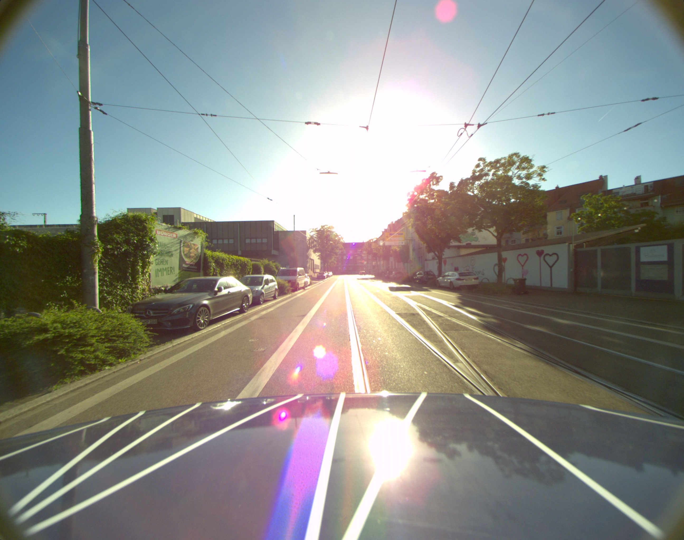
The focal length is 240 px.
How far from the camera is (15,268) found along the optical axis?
5533mm

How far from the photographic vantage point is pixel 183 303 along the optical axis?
640 centimetres

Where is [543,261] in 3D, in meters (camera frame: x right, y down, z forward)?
(12.26, -0.71, 14.71)

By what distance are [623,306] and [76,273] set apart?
18.8 meters

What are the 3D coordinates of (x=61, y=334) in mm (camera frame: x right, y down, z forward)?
(-4610, 1008, 3925)

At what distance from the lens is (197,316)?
643 centimetres

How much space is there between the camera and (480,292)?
618 inches

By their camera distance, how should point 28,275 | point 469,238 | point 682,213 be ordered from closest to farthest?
point 28,275, point 469,238, point 682,213

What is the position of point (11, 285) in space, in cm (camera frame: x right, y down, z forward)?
(-761, 30, 551)

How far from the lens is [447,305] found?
11.0m

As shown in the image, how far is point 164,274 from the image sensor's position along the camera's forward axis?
10337 millimetres

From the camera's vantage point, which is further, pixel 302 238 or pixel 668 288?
pixel 302 238

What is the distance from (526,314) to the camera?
872 cm

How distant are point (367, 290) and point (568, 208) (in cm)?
5822

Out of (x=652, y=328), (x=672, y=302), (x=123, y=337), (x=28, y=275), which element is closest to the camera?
(x=123, y=337)

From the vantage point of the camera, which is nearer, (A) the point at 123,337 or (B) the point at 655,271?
(A) the point at 123,337

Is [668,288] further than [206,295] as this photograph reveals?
Yes

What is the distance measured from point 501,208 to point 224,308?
1645 centimetres

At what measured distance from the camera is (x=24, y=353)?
340cm

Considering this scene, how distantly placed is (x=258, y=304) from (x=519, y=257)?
17.4 metres

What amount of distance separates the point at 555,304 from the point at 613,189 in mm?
60385

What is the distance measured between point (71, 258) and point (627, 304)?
19.6 m

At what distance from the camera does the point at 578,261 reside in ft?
41.9
